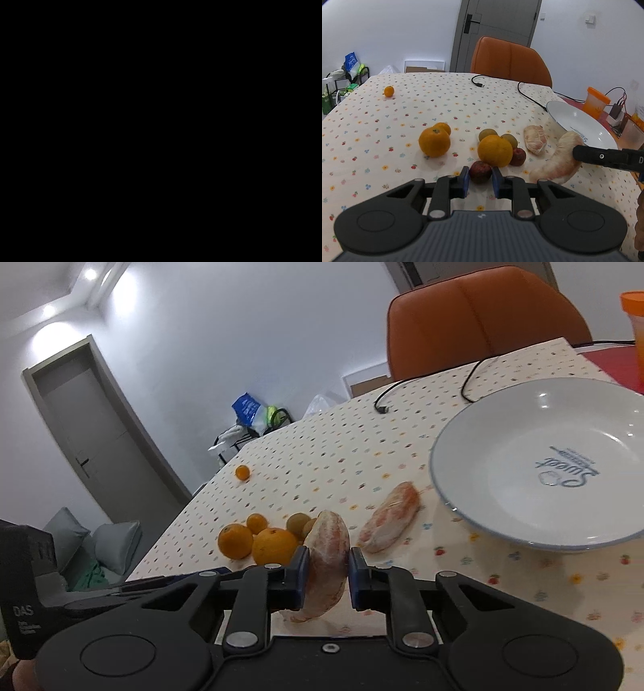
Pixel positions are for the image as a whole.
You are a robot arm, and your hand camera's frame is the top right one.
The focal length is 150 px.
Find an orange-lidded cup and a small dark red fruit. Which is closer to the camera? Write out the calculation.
Orange-lidded cup: pixel (597, 102), depth: about 38.6 cm
Small dark red fruit: pixel (480, 171), depth: about 15.1 cm
Depths: 15.1 < 38.6
Closer: small dark red fruit
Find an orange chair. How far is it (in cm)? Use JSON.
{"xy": [509, 60], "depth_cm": 63.0}
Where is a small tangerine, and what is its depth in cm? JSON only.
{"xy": [389, 91], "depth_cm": 26.5}
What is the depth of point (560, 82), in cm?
110.4
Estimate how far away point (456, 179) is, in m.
0.102
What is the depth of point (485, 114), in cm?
28.0
